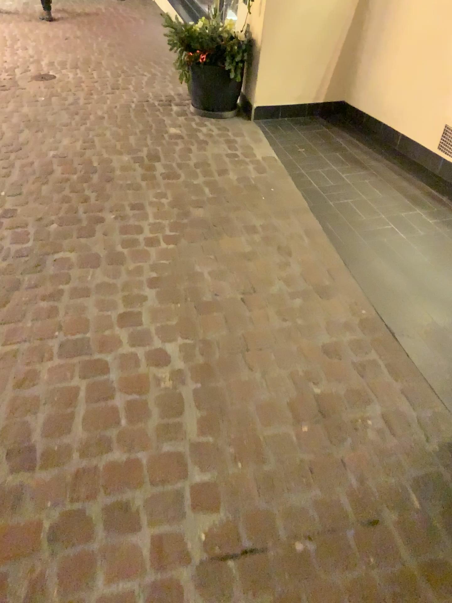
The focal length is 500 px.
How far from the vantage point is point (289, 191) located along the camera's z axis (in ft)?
9.16

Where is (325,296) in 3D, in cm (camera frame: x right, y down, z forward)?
(40, 1, 204)

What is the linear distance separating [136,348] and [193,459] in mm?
486

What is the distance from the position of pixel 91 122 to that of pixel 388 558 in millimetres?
3158

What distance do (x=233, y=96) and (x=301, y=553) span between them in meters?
3.20

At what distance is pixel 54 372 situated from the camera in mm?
1628

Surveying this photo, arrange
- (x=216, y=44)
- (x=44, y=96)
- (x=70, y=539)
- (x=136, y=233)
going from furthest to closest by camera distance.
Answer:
1. (x=44, y=96)
2. (x=216, y=44)
3. (x=136, y=233)
4. (x=70, y=539)

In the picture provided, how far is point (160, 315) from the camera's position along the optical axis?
1884 mm

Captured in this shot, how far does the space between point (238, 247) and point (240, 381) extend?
83 cm

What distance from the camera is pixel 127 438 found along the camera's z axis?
1.44 m

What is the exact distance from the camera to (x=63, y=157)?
2.94 metres

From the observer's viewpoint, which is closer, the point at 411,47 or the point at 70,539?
the point at 70,539

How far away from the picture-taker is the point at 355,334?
1.86m

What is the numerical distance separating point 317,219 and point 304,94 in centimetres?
153

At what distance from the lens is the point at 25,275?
6.64 feet

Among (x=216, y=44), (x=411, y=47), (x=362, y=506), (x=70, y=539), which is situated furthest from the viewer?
(x=216, y=44)

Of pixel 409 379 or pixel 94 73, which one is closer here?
pixel 409 379

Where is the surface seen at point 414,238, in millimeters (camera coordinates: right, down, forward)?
(909, -274, 2410)

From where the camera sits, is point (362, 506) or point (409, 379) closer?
point (362, 506)

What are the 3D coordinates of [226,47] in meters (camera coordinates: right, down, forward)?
(0.01, -1.71, 3.45)

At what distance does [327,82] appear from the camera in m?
3.64

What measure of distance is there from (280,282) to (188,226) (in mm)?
593

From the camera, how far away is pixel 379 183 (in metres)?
2.88
